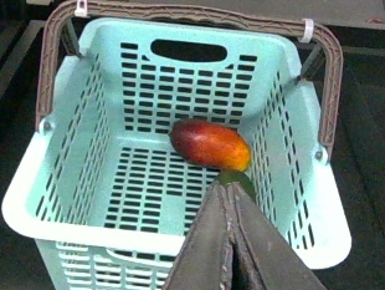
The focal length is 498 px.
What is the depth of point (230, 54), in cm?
69.4
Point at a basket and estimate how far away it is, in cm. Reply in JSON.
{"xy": [315, 228], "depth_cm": 44.0}
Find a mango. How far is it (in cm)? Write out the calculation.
Location: (210, 146)
Edges: (171, 135), (250, 155)
Apparent span = sqrt((250 - 171)**2 + (155 - 135)**2) = 81 px
Real span ~ 11.8 cm
Distance from the camera = focal length * real span / apparent span = 498 * 11.8 / 81 = 72.5 cm
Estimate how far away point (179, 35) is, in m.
0.690
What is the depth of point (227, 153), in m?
0.699
